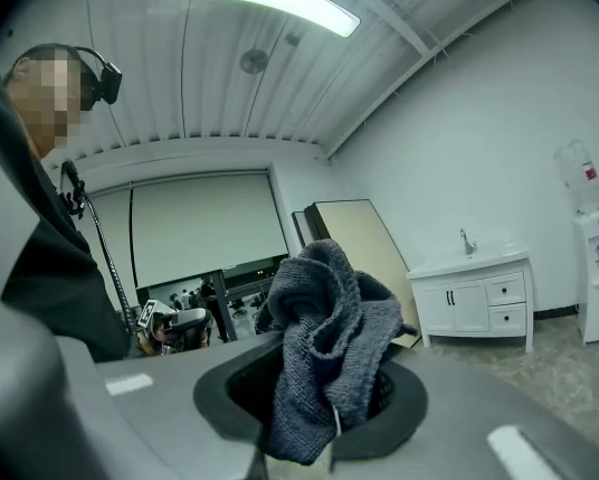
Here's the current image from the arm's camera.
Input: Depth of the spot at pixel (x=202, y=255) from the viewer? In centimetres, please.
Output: Roughly 174.0cm.
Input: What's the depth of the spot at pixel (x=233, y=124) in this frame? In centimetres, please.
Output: Roughly 176.0cm.
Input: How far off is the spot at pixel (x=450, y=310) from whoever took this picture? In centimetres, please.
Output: Roughly 102.1cm.
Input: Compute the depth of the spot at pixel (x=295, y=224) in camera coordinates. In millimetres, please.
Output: Roughly 2024mm.
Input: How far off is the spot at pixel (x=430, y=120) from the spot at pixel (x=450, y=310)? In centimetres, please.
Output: Roughly 189.3cm.
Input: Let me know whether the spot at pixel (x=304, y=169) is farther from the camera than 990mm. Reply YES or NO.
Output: YES.
